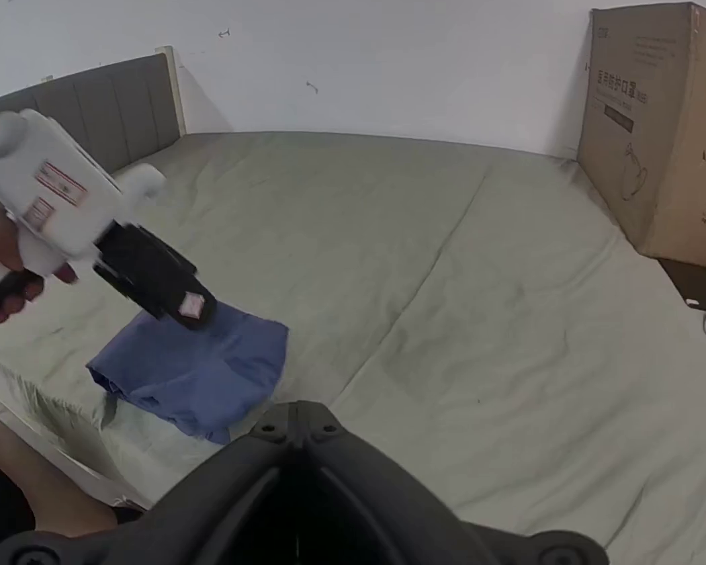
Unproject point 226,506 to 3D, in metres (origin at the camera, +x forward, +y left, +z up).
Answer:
(0.065, 0.023, -0.045)

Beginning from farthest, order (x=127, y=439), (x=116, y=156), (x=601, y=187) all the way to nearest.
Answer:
(x=116, y=156), (x=601, y=187), (x=127, y=439)

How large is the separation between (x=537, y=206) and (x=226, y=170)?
80.7 cm

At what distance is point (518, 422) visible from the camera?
38.0cm

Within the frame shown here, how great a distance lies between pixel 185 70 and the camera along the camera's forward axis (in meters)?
1.261

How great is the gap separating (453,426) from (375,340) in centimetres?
15.0

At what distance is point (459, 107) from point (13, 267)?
4.109 ft

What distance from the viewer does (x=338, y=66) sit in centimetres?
115.5

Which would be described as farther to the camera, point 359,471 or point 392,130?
point 392,130

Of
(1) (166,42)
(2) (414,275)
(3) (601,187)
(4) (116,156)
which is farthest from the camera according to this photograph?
(1) (166,42)

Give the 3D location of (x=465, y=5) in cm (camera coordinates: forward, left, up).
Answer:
(94.4, -37.9, 83.1)

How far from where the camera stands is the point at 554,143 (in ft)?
3.675

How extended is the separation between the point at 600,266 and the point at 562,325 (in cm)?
21.4

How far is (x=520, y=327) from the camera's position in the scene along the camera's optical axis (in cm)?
49.6

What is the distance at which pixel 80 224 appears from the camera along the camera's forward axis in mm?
199

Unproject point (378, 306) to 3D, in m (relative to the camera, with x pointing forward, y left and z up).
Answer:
(0.531, -0.036, -0.034)

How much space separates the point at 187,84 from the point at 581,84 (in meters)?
1.455

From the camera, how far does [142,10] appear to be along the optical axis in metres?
1.121

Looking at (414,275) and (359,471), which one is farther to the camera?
(414,275)

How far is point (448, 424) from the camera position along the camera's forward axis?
0.382 metres

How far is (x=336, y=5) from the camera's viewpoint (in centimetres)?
102.7

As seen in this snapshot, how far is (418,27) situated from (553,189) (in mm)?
650

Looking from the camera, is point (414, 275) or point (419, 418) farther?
point (414, 275)
